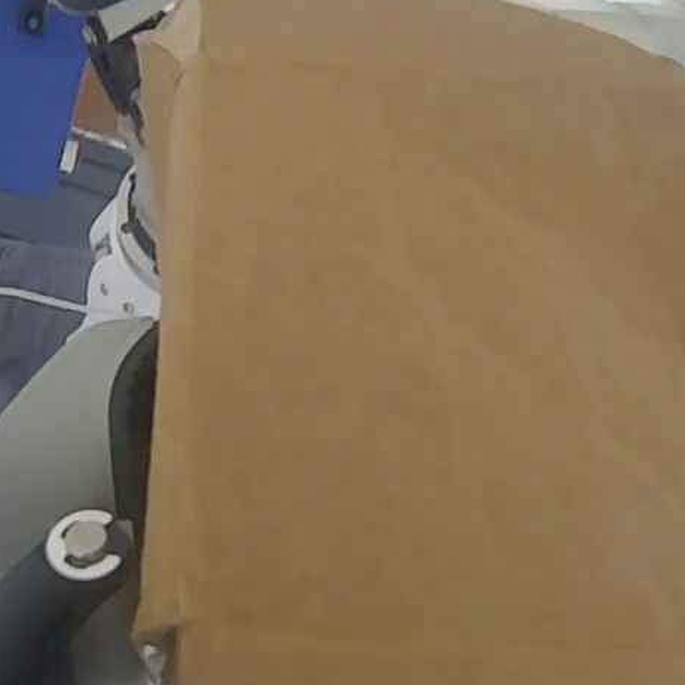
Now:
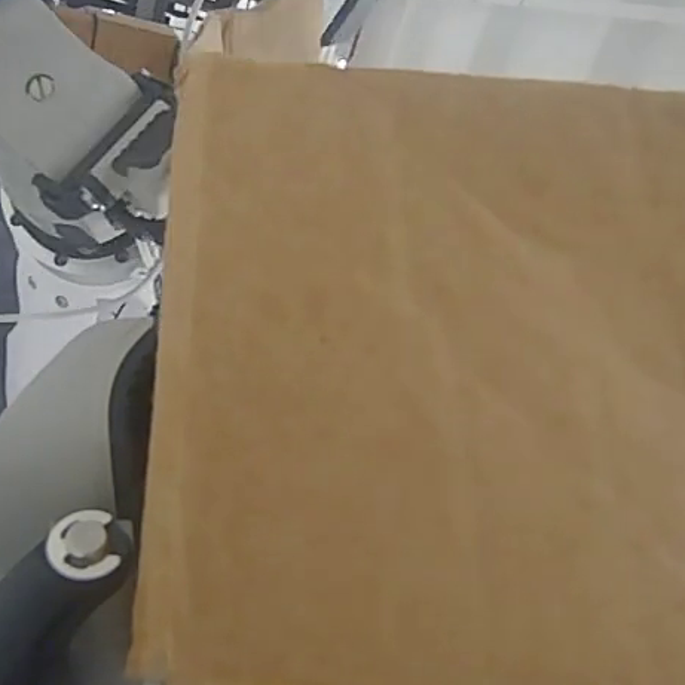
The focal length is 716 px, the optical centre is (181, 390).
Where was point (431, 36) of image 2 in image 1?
hidden
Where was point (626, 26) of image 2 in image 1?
hidden
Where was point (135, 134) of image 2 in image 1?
hidden
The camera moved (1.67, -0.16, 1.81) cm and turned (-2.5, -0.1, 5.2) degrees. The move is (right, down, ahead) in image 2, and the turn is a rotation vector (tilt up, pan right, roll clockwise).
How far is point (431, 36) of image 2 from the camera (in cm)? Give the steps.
In image 1: hidden, so can't triangulate
Estimated depth: about 681.0 cm
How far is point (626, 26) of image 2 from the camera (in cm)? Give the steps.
In image 1: hidden, so can't triangulate
Estimated depth: about 555.8 cm
